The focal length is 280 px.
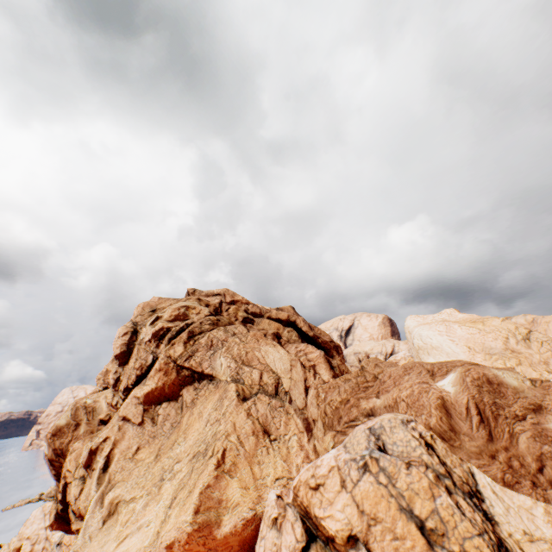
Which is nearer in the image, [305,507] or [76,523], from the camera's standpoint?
[305,507]

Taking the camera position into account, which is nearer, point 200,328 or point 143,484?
point 143,484

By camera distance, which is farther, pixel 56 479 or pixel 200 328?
pixel 56 479

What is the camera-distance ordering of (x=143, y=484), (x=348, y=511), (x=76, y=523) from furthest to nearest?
(x=76, y=523), (x=143, y=484), (x=348, y=511)

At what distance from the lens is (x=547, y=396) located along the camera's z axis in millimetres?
19062

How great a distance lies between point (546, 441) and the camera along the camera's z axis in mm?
17234

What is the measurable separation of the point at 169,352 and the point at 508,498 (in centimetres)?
2665

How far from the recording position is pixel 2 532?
190ft

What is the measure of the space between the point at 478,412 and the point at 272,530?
1542cm

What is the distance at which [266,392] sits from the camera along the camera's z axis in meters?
25.8

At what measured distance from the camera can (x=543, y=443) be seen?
1716 cm

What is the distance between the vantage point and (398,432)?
1842 centimetres

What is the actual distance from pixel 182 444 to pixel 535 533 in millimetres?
22465

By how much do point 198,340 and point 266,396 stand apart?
886 cm

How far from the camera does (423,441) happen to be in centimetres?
1792

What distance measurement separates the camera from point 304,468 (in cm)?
1806

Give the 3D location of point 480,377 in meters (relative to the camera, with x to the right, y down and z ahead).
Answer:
(14.87, 7.36, 20.03)

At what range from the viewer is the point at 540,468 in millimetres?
16578

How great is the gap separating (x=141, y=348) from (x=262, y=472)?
1642 centimetres

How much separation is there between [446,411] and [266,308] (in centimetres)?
3520

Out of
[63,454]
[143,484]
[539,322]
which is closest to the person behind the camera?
[143,484]

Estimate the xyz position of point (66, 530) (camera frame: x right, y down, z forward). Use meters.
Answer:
(-18.97, 23.11, 25.03)

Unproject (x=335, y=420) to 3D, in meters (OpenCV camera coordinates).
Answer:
(5.45, 13.14, 25.11)
